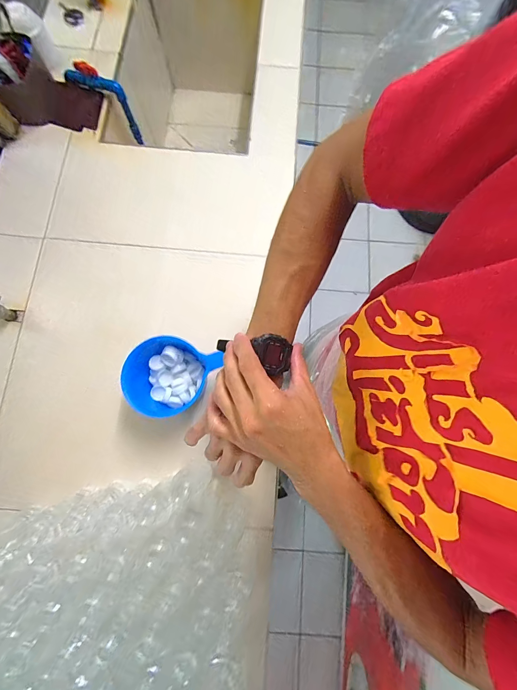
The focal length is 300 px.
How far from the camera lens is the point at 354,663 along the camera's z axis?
39.50 inches

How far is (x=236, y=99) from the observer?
1335mm

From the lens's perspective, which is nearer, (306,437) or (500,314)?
(500,314)

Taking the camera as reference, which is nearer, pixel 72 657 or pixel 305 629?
pixel 72 657

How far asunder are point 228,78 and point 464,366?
166.3cm

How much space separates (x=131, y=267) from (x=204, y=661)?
836mm

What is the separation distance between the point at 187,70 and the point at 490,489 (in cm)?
176.4

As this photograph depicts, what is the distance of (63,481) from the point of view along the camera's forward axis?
0.721m

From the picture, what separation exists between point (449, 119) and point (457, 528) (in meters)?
0.275

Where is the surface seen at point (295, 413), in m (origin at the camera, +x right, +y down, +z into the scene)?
(0.033, 0.062, 0.272)

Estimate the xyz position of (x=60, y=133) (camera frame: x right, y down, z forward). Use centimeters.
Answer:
(-54.5, -58.3, 83.0)

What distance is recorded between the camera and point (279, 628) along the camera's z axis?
3.951ft

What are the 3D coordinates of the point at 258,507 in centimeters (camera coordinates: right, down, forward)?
(0.1, 33.8, 62.9)

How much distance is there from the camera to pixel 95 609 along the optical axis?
1.445 ft

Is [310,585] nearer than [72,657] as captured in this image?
No

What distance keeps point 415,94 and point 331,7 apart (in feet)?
8.883

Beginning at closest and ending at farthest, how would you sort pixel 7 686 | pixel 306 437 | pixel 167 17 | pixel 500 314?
1. pixel 500 314
2. pixel 306 437
3. pixel 7 686
4. pixel 167 17

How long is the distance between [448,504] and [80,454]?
817 millimetres

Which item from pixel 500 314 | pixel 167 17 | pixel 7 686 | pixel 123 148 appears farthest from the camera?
pixel 167 17

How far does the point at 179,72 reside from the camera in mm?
1318

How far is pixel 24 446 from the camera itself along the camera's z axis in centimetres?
69.8

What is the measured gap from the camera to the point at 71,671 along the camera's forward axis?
0.429 metres

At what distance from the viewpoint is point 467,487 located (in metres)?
0.211
